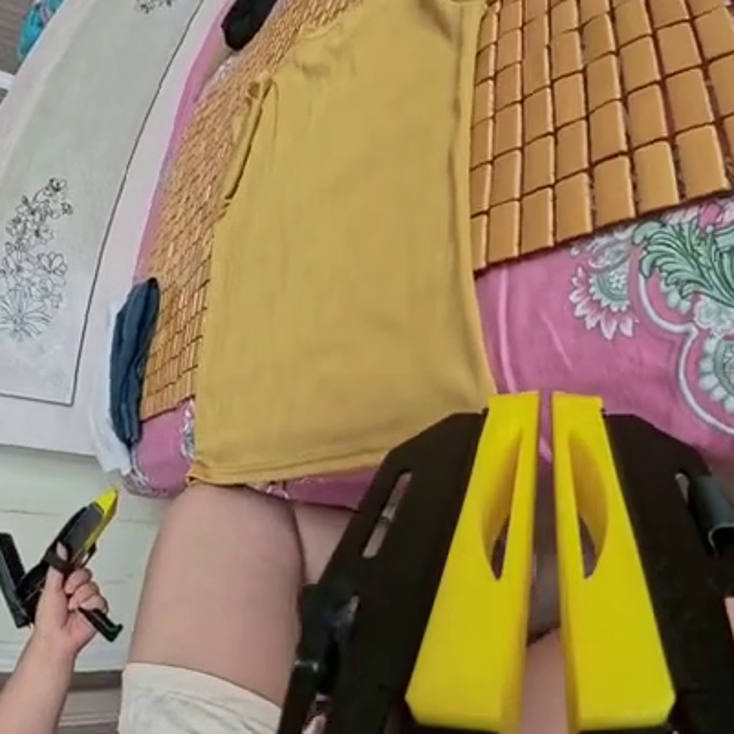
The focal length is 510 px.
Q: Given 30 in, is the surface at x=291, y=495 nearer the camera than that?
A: yes
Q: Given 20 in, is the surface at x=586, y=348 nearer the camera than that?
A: yes
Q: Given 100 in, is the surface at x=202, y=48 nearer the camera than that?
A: yes
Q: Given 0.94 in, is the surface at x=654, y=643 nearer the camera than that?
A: no
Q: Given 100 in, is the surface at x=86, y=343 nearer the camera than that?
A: yes
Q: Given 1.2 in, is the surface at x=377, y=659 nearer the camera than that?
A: no
